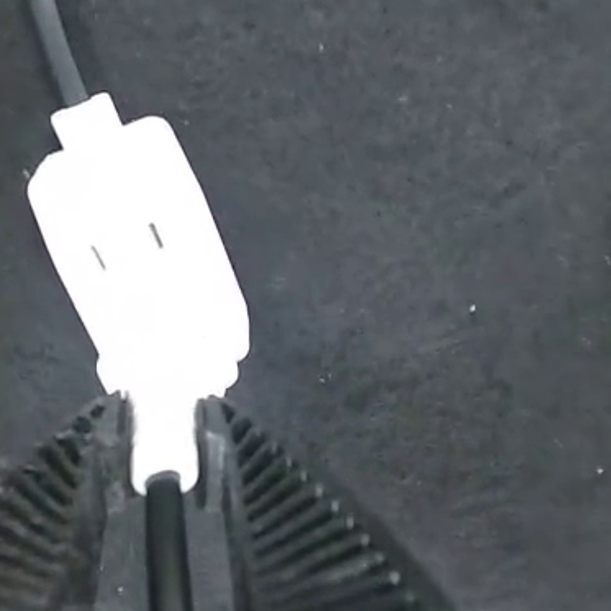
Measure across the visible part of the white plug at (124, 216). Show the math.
True span ≈ 6.1 cm
Endpoints: (83, 103), (194, 408)
Span in the image = √((194 − 83)² + (408 − 103)²) = 325 px
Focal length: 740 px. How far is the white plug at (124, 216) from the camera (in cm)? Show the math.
Depth = focal length × true span / span in the image = 740 × 6.1 / 325 = 13.9 cm
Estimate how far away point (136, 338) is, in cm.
13.7
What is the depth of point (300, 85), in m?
0.14
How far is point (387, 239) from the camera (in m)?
0.15
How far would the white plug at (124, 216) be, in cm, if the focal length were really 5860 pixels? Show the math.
Depth = focal length × true span / span in the image = 5860 × 6.1 / 325 = 110.0 cm
